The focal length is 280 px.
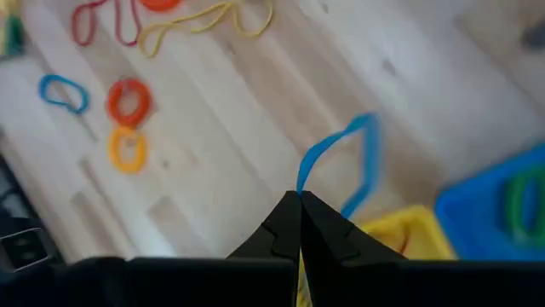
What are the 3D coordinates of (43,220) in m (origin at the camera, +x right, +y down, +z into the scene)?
(-0.297, 0.085, 0.356)

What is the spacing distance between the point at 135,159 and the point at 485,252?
334 millimetres

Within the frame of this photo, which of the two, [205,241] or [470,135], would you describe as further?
[205,241]

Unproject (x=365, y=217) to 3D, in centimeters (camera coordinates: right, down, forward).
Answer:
(7.9, 5.4, 23.5)

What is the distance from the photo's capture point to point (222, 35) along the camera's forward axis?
0.862 feet

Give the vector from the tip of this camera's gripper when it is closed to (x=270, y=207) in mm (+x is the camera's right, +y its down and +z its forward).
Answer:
(-13, 31, 152)

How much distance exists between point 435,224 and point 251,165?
157 millimetres

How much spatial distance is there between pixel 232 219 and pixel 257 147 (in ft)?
0.25

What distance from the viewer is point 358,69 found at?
22.8cm

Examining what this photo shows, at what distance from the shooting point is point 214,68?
0.879ft

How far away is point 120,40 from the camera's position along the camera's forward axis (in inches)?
11.80

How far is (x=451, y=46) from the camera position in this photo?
0.21 m

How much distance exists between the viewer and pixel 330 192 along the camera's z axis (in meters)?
0.24

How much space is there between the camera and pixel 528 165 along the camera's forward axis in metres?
0.15

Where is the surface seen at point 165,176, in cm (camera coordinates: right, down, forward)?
(-11.4, 2.4, 29.4)

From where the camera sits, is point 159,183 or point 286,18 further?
point 159,183

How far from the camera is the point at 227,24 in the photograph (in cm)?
26.1

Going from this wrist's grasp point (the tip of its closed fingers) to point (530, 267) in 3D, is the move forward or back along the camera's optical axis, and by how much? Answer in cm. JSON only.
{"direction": "back", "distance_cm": 7.5}

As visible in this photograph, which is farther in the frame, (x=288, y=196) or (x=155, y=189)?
(x=155, y=189)

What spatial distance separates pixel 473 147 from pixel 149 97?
0.30m

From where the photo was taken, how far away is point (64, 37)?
1.061 ft

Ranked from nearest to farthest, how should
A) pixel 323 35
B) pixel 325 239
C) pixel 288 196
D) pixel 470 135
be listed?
pixel 325 239 → pixel 288 196 → pixel 470 135 → pixel 323 35

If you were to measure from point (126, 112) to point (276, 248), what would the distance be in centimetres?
29.7

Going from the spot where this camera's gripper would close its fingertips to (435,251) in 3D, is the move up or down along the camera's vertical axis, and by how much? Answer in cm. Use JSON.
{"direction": "down", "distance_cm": 5.7}

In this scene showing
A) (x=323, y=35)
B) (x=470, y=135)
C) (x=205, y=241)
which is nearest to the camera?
(x=470, y=135)

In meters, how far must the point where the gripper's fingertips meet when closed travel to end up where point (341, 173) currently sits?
0.14

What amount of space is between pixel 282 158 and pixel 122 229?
0.692ft
